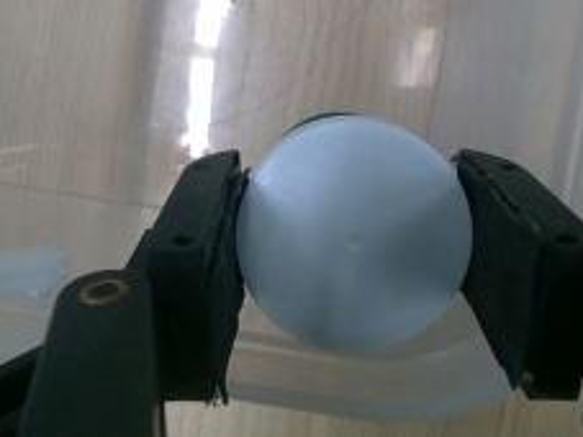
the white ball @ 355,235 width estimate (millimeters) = 38
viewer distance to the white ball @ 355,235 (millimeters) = 89
